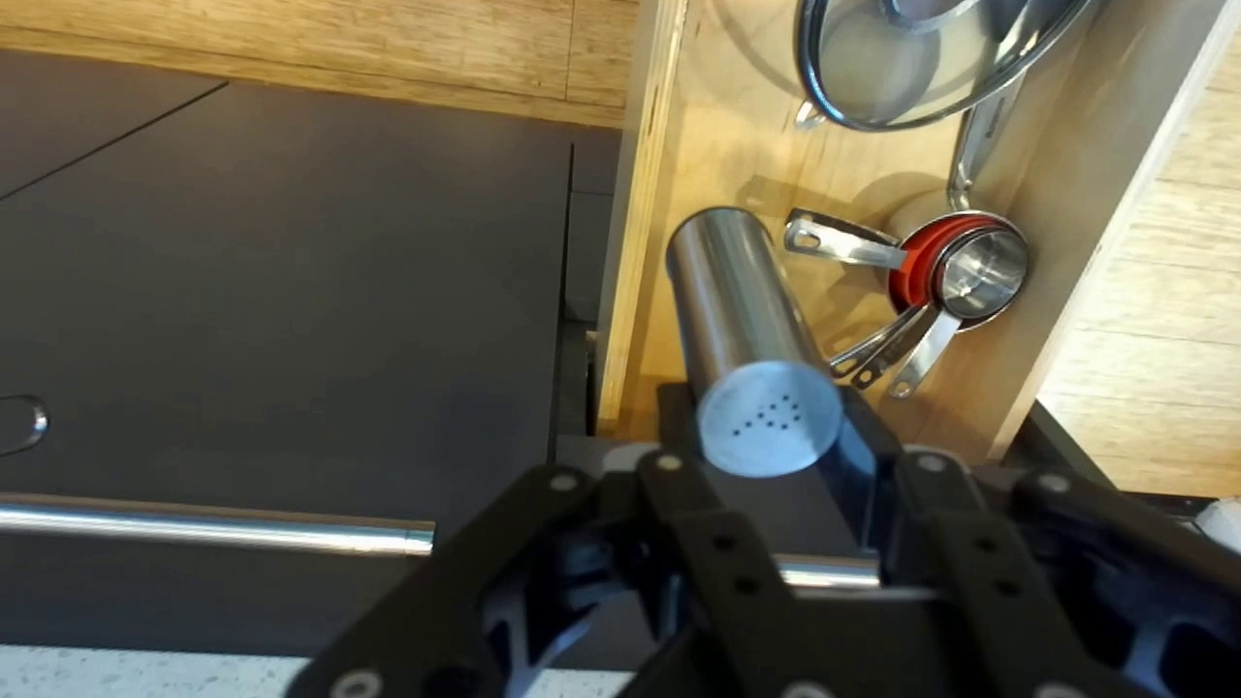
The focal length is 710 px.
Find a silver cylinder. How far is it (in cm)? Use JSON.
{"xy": [737, 301], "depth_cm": 17.1}
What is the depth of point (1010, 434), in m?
0.456
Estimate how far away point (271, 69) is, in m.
0.958
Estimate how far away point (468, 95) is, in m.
0.994
